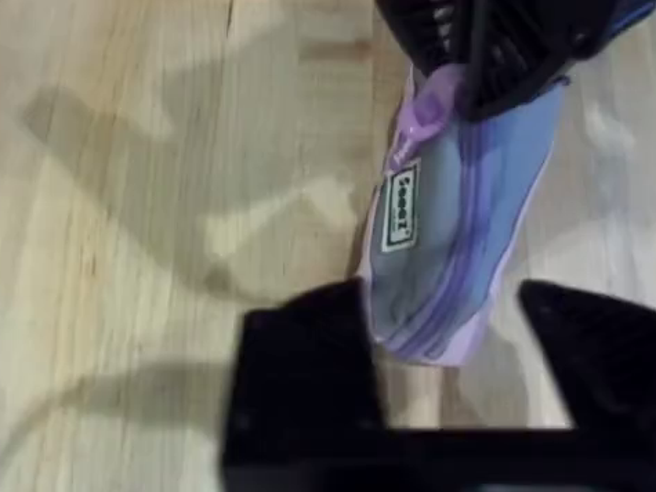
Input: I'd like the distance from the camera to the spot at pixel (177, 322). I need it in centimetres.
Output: 26 cm
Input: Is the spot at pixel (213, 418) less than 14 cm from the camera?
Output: No
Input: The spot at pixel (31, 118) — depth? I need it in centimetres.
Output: 28 cm
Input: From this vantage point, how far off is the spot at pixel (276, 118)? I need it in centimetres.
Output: 30 cm
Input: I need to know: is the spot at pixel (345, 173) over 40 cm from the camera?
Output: No
